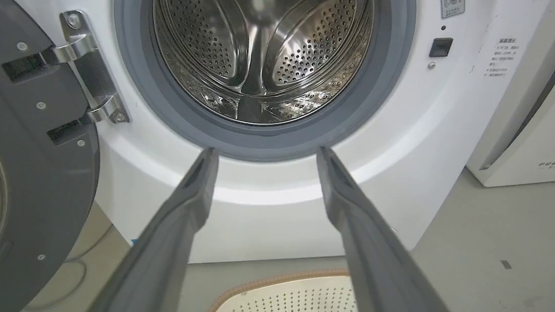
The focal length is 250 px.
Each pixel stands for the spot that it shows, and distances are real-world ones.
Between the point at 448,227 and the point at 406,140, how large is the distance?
42.8 cm

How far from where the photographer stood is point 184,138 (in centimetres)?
35.7

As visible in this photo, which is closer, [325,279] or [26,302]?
[26,302]

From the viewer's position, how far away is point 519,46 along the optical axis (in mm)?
269

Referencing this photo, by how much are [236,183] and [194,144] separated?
102 mm

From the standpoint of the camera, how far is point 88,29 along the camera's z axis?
25.1 centimetres

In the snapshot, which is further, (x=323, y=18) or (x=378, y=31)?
(x=323, y=18)

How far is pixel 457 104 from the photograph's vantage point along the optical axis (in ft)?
1.037

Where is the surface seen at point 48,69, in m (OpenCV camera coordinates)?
(-0.229, -0.086, 0.230)

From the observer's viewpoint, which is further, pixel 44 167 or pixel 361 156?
pixel 361 156

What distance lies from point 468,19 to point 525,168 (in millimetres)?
634

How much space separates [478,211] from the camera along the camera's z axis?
681 mm

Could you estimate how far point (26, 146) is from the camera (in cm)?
23.7

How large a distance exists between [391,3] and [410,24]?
3.5 cm

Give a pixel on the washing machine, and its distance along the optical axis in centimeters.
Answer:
(407, 130), 36.5 centimeters

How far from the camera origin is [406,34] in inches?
10.73

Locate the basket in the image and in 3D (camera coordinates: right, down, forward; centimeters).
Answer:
[274, 303], at (-0.6, 26.1, 45.4)

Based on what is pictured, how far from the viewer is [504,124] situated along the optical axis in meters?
0.624

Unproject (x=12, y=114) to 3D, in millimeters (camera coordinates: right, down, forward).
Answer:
(-253, -39, 219)
